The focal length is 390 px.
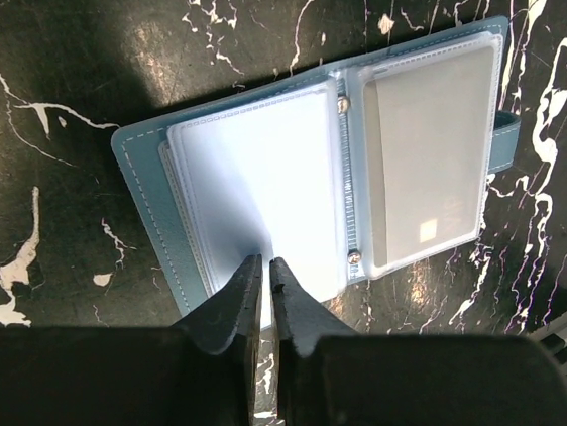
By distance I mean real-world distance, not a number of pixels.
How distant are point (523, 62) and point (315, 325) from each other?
0.172m

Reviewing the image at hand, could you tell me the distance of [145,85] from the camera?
0.379 feet

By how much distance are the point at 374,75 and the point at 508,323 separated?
249 mm

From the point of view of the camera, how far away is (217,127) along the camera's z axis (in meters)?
0.124

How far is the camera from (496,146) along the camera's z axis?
17.3 cm

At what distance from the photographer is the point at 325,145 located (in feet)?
0.471

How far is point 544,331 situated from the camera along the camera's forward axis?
335mm

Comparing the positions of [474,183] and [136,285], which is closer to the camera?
[136,285]

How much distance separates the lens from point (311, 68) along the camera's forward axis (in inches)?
5.41

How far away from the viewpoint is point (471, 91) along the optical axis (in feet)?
0.496

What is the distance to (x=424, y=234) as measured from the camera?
181mm

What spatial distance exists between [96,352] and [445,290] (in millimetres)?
237

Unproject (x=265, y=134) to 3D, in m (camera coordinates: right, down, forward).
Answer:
(-0.006, -0.026, 0.131)

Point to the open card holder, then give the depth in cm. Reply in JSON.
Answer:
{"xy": [258, 170], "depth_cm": 13.6}

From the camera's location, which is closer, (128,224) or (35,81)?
(35,81)

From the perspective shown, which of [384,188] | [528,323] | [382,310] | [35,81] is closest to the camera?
[35,81]

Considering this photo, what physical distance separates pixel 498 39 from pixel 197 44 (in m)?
0.110

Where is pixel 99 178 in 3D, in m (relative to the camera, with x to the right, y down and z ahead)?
(-0.058, -0.011, 0.121)
